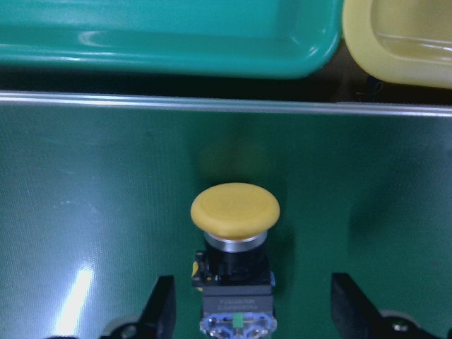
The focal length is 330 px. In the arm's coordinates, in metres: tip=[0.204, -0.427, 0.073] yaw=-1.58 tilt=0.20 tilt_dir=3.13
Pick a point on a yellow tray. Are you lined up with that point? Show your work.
Yellow tray: pixel (399, 39)
Where the gripper would land: (251, 287)
Gap right in the picture ≈ 0.094 m
Gap up in the picture ≈ 0.116 m
Picture right, in the arm's axes = (cos(yaw), sin(yaw)) = (cos(-1.58), sin(-1.58)) = (-0.009, -1.000)
Picture up, in the arm's axes = (-sin(yaw), cos(yaw)) = (1.000, -0.009)
Move = gap right · picture right + gap up · picture up = 0.094 · (-0.009, -1.000) + 0.116 · (1.000, -0.009) = (0.115, -0.095) m
Target = tip + move = (0.204, -0.427) + (0.115, -0.095) = (0.319, -0.522) m
Length of the move = √(0.115² + (-0.095)²) = 0.149 m
Lined up (within 0.02 m)? 0.149 ≥ 0.02, so no
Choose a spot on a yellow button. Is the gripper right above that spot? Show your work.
Yellow button: pixel (233, 211)
Where the gripper would land: (251, 287)
Gap right in the picture ≈ -0.008 m
Gap up in the picture ≈ 0.046 m
Picture right, in the arm's axes = (cos(yaw), sin(yaw)) = (cos(-1.58), sin(-1.58)) = (-0.009, -1.000)
Picture up, in the arm's axes = (-sin(yaw), cos(yaw)) = (1.000, -0.009)
Move = gap right · picture right + gap up · picture up = -0.008 · (-0.009, -1.000) + 0.046 · (1.000, -0.009) = (0.046, 0.008) m
Target = tip + move = (0.204, -0.427) + (0.046, 0.008) = (0.250, -0.419) m
Length of the move = √(0.046² + 0.008²) = 0.047 m
Lined up (within 0.02 m)? 0.047 ≥ 0.02, so no
